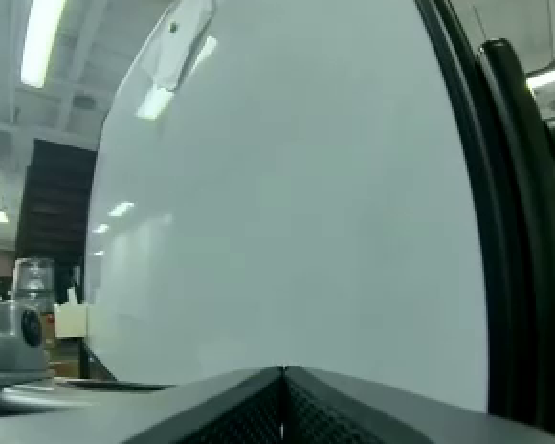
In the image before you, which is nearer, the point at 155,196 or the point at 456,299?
the point at 456,299

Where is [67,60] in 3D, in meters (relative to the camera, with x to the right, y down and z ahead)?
(-1.677, -1.287, 1.832)

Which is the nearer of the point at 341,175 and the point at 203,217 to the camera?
the point at 341,175

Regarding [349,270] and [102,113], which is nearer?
[349,270]

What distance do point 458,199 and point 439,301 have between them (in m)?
0.045

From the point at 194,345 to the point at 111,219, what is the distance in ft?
1.538

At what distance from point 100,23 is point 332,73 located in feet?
7.472

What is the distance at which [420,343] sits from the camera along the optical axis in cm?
11.6

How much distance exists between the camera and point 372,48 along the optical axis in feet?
0.506

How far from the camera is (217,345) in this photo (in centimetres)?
23.6

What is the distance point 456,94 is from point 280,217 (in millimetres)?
129

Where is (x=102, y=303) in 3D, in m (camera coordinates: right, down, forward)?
(-0.419, 0.193, 0.616)

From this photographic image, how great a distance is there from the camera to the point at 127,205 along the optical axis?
512 mm

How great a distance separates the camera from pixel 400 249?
131 mm

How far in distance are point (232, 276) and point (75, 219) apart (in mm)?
4489

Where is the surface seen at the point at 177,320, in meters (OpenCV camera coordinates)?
(-0.112, 0.109, 0.300)

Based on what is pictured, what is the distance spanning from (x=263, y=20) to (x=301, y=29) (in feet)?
0.232

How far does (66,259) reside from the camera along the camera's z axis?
12.217 ft

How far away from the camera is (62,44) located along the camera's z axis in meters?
1.666

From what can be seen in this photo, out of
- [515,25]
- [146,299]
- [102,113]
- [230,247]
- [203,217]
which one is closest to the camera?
[230,247]

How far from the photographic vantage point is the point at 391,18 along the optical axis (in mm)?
145

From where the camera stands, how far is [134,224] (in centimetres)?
45.7

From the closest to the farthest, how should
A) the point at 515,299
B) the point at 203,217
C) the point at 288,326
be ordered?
the point at 515,299 < the point at 288,326 < the point at 203,217
